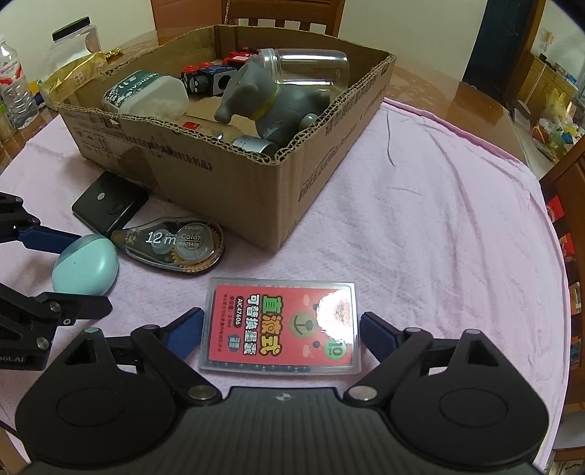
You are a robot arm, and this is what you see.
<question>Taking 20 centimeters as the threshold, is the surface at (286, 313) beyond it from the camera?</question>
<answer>No</answer>
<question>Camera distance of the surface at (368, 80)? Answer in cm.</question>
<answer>About 16.7 centimeters</answer>
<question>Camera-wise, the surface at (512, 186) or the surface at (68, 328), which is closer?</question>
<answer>The surface at (68, 328)</answer>
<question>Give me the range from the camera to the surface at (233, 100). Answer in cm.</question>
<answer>About 14.1 centimeters</answer>
